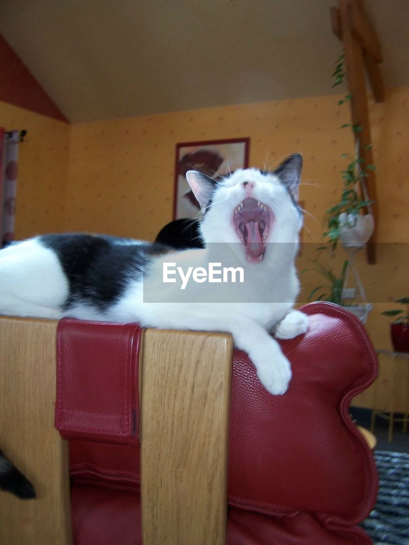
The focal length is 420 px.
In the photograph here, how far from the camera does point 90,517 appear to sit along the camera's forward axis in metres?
0.60

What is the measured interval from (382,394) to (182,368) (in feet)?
9.03

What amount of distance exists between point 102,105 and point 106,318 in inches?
132

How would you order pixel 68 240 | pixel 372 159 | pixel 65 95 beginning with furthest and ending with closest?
pixel 65 95 → pixel 372 159 → pixel 68 240

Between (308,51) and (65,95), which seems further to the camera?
(65,95)

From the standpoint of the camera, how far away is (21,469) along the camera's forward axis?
21.9 inches

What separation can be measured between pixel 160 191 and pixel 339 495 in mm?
3345

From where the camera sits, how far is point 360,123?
257cm

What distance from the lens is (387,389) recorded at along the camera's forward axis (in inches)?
112

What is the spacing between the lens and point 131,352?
50cm

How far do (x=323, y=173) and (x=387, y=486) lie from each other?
89.4 inches

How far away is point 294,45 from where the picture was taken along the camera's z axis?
110 inches

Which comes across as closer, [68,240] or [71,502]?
[71,502]

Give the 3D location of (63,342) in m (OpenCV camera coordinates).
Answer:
(-0.17, 0.09, 0.52)

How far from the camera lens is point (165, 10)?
2.80 m

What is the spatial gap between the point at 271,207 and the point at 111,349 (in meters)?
0.54

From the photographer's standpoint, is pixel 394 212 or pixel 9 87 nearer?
pixel 394 212

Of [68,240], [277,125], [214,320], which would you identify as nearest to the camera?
[214,320]

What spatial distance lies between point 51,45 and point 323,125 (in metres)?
2.25

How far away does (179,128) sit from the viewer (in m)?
3.62

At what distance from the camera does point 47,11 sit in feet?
10.2

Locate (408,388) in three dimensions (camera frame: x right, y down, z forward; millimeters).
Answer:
(1310, 742, 2701)

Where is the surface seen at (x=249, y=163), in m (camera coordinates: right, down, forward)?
(0.35, -0.86, 3.34)
